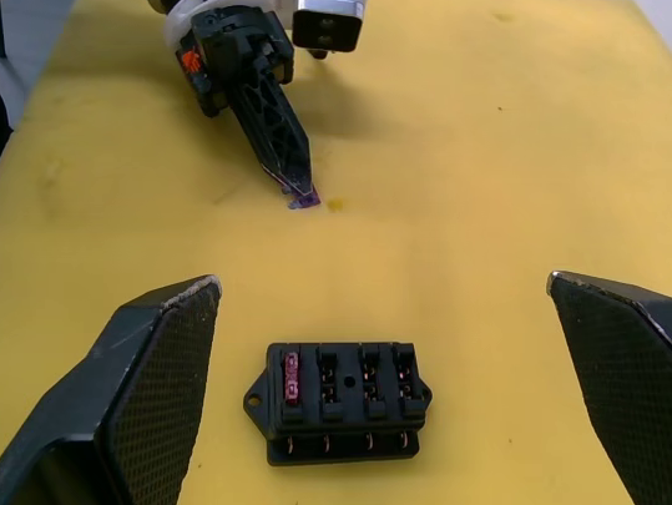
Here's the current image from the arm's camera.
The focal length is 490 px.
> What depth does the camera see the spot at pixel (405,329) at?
~25.0cm
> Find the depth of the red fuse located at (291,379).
~19.6cm
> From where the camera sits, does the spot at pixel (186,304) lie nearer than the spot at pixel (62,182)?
Yes
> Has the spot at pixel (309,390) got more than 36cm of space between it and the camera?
No
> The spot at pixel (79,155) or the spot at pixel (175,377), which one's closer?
The spot at pixel (175,377)
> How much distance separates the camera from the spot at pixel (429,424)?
~22.5cm
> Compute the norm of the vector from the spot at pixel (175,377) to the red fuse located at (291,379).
~12.4cm
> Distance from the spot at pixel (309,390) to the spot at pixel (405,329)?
~7.1cm
